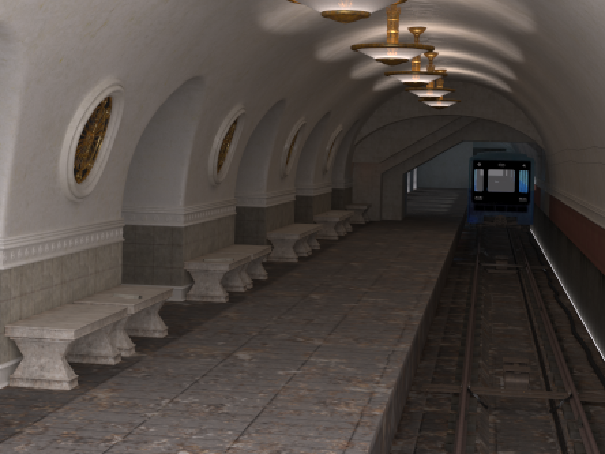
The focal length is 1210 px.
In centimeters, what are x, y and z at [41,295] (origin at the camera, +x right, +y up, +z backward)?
(-233, -61, -1073)

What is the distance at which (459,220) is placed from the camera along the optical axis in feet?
122

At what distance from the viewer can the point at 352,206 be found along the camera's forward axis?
33873mm

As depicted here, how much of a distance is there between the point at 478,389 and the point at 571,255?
11.5m

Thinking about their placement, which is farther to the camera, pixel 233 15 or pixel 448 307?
pixel 448 307

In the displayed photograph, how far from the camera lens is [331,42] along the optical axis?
18.6 metres

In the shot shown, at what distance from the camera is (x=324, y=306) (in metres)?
15.8

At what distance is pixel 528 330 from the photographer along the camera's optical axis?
22.2 metres

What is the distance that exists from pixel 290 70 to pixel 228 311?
5.06 meters

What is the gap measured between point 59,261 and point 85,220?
801 mm

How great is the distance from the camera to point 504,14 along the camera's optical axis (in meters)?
14.7

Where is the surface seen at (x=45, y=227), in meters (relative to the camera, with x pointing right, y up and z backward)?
(-2.31, 0.00, -10.77)

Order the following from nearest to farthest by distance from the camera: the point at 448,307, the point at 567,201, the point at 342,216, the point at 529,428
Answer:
the point at 529,428 < the point at 448,307 < the point at 567,201 < the point at 342,216

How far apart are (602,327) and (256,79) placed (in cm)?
672

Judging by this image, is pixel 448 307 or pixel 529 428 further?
pixel 448 307

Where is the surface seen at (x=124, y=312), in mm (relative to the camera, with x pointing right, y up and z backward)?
(-1657, -797, -11225)

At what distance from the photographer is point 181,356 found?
11.7m

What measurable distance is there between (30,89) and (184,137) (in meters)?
6.04

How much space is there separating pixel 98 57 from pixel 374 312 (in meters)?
6.00

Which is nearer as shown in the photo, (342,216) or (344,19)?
(344,19)

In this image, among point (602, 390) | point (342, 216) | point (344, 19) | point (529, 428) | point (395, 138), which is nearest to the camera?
point (344, 19)

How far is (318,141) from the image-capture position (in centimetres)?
2729

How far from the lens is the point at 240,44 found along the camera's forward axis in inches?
572
